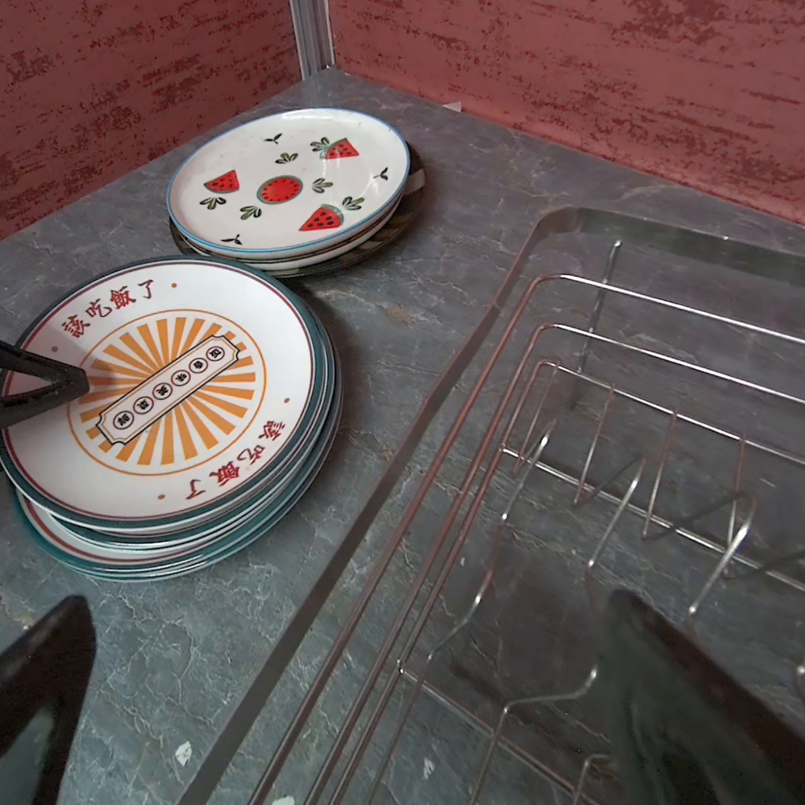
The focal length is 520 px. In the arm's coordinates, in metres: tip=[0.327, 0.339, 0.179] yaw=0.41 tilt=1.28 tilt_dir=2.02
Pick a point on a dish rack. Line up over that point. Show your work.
Dish rack: at (727, 443)
Spot straight below the gripper: (391, 779)
Gap right in the image ≈ 0.193 m
Gap up in the image ≈ 0.126 m
Image right, in the arm's axes = (cos(yaw), sin(yaw)) = (cos(0.41), sin(0.41)) = (0.917, 0.399)
Image up, in the arm's axes = (-sin(yaw), cos(yaw)) = (-0.399, 0.917)
Move = gap right × image right + gap up × image up = 0.193 × (0.917, 0.399) + 0.126 × (-0.399, 0.917) = (0.127, 0.193) m
New position = tip + move = (0.327, 0.339) + (0.127, 0.193) = (0.454, 0.532) m
Distance to move = √(0.127² + 0.193²) = 0.231 m
Already lined up (within 0.02 m)? 0.231 ≥ 0.02, so no
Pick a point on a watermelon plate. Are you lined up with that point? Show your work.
Watermelon plate: at (288, 189)
Spot straight below the gripper: (391, 779)
Gap right in the image ≈ -0.053 m
Gap up in the image ≈ 0.367 m
Image right, in the arm's axes = (cos(yaw), sin(yaw)) = (cos(0.41), sin(0.41)) = (0.917, 0.399)
Image up, in the arm's axes = (-sin(yaw), cos(yaw)) = (-0.399, 0.917)
Move = gap right × image right + gap up × image up = -0.053 × (0.917, 0.399) + 0.367 × (-0.399, 0.917) = (-0.195, 0.315) m
New position = tip + move = (0.327, 0.339) + (-0.195, 0.315) = (0.132, 0.654) m
Distance to move = √((-0.195)² + 0.315²) = 0.370 m
Lined up (within 0.02 m)? 0.370 ≥ 0.02, so no
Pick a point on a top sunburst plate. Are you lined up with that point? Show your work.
Top sunburst plate: at (169, 396)
Spot straight below the gripper: (391, 779)
Gap right in the image ≈ -0.113 m
Gap up in the image ≈ 0.164 m
Image right, in the arm's axes = (cos(yaw), sin(yaw)) = (cos(0.41), sin(0.41)) = (0.917, 0.399)
Image up, in the arm's axes = (-sin(yaw), cos(yaw)) = (-0.399, 0.917)
Move = gap right × image right + gap up × image up = -0.113 × (0.917, 0.399) + 0.164 × (-0.399, 0.917) = (-0.169, 0.105) m
New position = tip + move = (0.327, 0.339) + (-0.169, 0.105) = (0.158, 0.444) m
Distance to move = √((-0.169)² + 0.105²) = 0.199 m
Lined up (within 0.02 m)? 0.199 ≥ 0.02, so no
